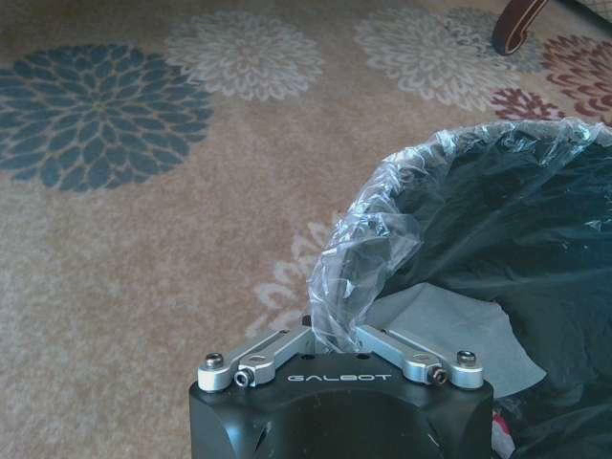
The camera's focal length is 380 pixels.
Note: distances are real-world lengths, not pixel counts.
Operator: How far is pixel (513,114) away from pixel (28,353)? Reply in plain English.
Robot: Just about 0.999m.
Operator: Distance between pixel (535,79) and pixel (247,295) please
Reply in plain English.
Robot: About 0.976m, straight-line.
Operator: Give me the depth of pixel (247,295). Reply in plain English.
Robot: 0.502m.
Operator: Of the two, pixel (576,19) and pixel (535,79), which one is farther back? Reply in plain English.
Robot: Pixel (576,19) is the farther one.
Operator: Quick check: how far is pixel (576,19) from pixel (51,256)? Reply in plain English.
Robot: Around 1.671m, point to point.
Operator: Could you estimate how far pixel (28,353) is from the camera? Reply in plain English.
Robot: About 0.414m.
